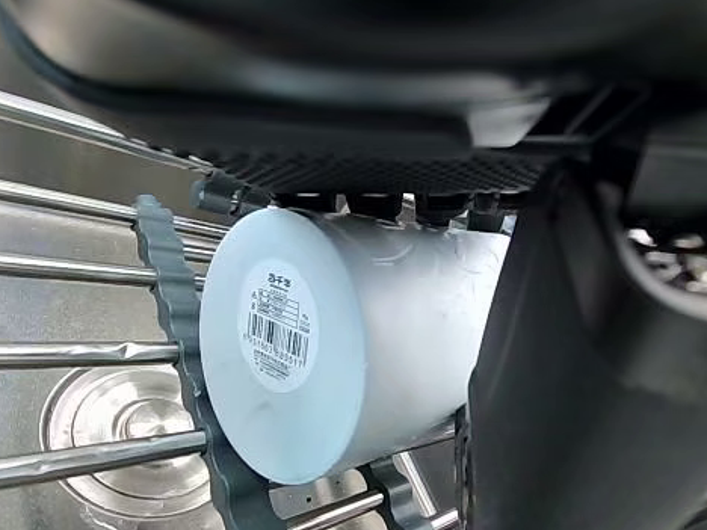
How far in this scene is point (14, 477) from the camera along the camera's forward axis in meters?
0.14

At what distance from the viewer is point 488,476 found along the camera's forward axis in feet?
0.22

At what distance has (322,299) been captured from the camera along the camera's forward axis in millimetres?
104

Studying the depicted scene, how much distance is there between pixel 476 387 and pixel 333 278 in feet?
0.15

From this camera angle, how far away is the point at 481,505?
71 mm

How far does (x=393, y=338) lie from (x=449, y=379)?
1.8cm

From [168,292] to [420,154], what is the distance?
5.67 inches

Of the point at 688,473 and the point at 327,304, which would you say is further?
the point at 327,304

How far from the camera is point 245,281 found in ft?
0.40

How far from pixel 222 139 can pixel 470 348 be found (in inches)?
2.71

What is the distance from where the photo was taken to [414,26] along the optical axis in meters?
0.05

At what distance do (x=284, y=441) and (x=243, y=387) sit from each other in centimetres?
1.9

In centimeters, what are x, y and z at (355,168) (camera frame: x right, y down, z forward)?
(0.1, -1.7, 8.0)

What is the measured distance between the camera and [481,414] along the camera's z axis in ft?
0.23

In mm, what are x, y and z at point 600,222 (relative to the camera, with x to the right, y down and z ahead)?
(27, -5, 48)

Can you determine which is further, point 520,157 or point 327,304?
point 327,304

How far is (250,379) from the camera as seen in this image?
124 millimetres

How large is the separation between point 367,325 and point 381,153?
42 millimetres

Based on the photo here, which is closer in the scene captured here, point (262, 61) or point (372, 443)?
point (262, 61)

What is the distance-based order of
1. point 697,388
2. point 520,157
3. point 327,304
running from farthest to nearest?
point 327,304
point 520,157
point 697,388

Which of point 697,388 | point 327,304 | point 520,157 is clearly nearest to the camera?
point 697,388

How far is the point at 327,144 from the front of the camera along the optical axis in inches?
2.62

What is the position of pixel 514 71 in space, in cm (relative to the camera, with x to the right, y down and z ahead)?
(1.7, -2.0, 4.8)
